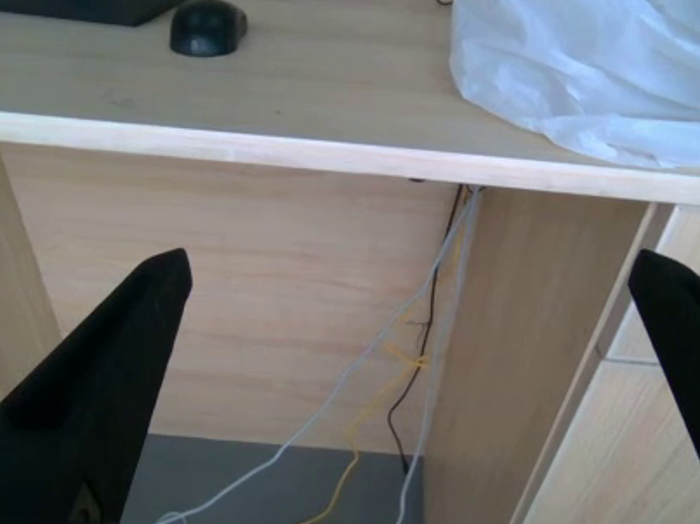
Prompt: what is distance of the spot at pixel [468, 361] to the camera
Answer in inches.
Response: Roughly 31.5 inches.

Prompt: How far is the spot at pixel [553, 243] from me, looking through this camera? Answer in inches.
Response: Roughly 20.1 inches.

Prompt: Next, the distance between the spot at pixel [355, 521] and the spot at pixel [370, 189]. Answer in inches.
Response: Roughly 25.4 inches.

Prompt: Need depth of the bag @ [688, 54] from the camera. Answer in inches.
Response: Roughly 11.5 inches.

